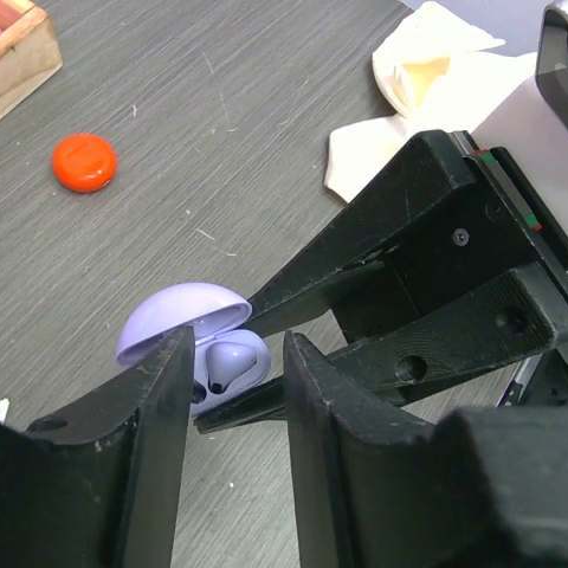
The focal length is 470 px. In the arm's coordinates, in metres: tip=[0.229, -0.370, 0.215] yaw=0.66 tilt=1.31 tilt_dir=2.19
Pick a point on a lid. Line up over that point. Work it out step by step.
Lid: pixel (212, 308)
Going straight down, the gripper lands at: (234, 340)
Error right in the picture ≈ -0.008 m
Error up in the picture ≈ 0.008 m
Picture right, in the arm's axes = (cos(yaw), sin(yaw)) = (cos(0.66), sin(0.66)) = (0.790, 0.613)
Picture up, in the arm's axes = (-sin(yaw), cos(yaw)) = (-0.613, 0.790)
Move = error right · picture right + error up · picture up = -0.008 · (0.790, 0.613) + 0.008 · (-0.613, 0.790) = (-0.011, 0.001) m
New position = tip + move = (0.229, -0.370) + (-0.011, 0.001) = (0.218, -0.369) m
Distance to move = √((-0.011)² + 0.001²) = 0.011 m
Lined up before moving (within 0.02 m)? 0.011 < 0.02, so yes
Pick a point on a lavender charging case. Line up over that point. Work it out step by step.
Lavender charging case: pixel (233, 360)
Going straight down, the gripper lands at: (234, 340)
Error right in the picture ≈ -0.001 m
Error up in the picture ≈ -0.007 m
Picture right, in the arm's axes = (cos(yaw), sin(yaw)) = (cos(0.66), sin(0.66)) = (0.790, 0.613)
Picture up, in the arm's axes = (-sin(yaw), cos(yaw)) = (-0.613, 0.790)
Move = error right · picture right + error up · picture up = -0.001 · (0.790, 0.613) + (-0.007) · (-0.613, 0.790) = (0.004, -0.006) m
New position = tip + move = (0.229, -0.370) + (0.004, -0.006) = (0.233, -0.376) m
Distance to move = √(0.004² + (-0.006)²) = 0.007 m
Lined up before moving (within 0.02 m)? 0.007 < 0.02, so yes
